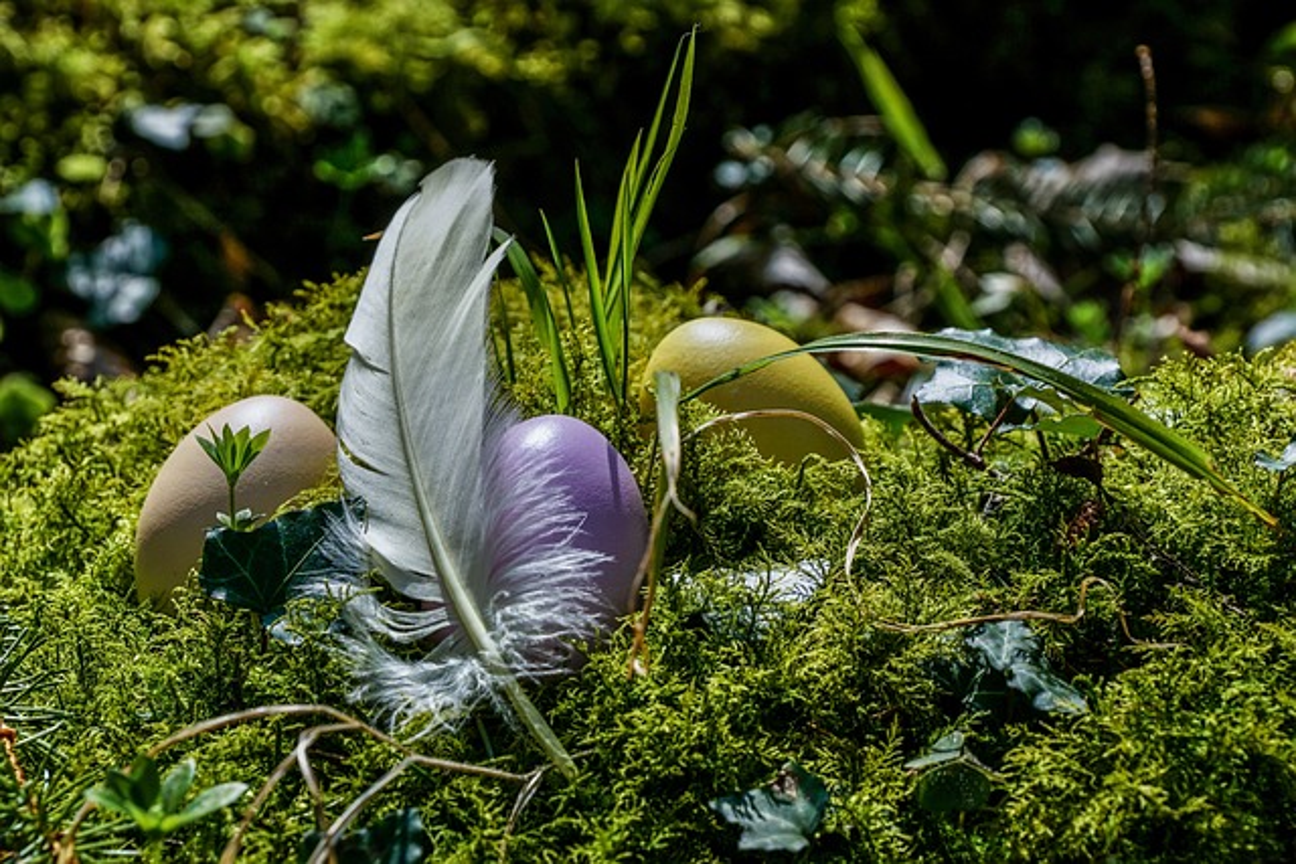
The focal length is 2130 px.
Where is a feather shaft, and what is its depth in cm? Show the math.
Position in the image: (450, 476)
Endpoints: (426, 179), (565, 773)
Span in the image = √((565 - 426)² + (773 - 179)²) = 610 px
Actual span ≈ 14.7 cm
Distance from the camera = focal length · actual span / span in the image = 2130 · 14.7 / 610 = 51.3 cm
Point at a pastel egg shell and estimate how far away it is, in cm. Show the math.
Position in the image: (592, 498)
Endpoints: (547, 415), (634, 606)
Span in the image = √((634 - 547)² + (606 - 415)²) = 210 px
Actual span ≈ 5.0 cm
Distance from the camera = focal length · actual span / span in the image = 2130 · 5.0 / 210 = 50.7 cm
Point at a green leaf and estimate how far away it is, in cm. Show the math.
Position in the image: (1039, 373)
Endpoints: (715, 377), (1274, 519)
Span in the image = √((1274 - 715)² + (519 - 377)²) = 577 px
Actual span ≈ 13.2 cm
Distance from the camera = focal length · actual span / span in the image = 2130 · 13.2 / 577 = 48.7 cm
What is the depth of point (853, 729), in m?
0.49
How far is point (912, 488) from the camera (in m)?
0.55
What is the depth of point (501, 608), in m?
0.50
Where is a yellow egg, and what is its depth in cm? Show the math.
Position in the image: (758, 387)
Endpoints: (665, 338), (863, 440)
Span in the image = √((863 - 665)² + (440 - 338)²) = 223 px
Actual span ≈ 6.0 cm
Distance from the camera = focal length · actual span / span in the image = 2130 · 6.0 / 223 = 57.3 cm
